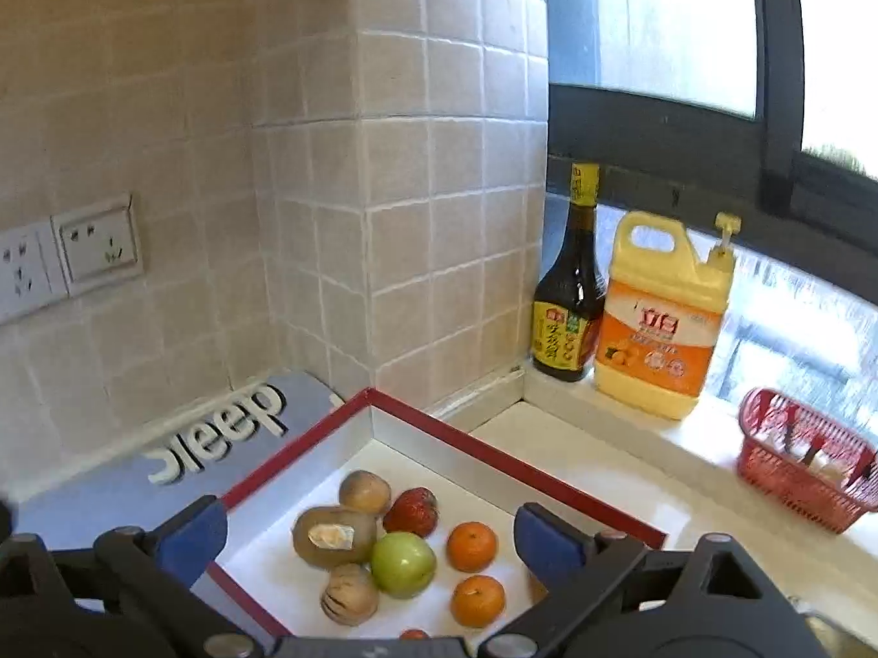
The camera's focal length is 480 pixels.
(1) Quick one: depth of the blue mat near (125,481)?
Options: 0.168 m | 0.463 m | 0.279 m
Solution: 0.463 m
(2) For the yellow detergent jug and the green apple, whose distance to the camera is larger?
Options: the yellow detergent jug | the green apple
Solution: the yellow detergent jug
(3) Need the closer of the dark sauce bottle and the brown round fruit to the camera.
Options: the brown round fruit | the dark sauce bottle
Solution: the brown round fruit
(4) depth of the strawberry
Options: 0.768 m | 0.382 m
Solution: 0.382 m
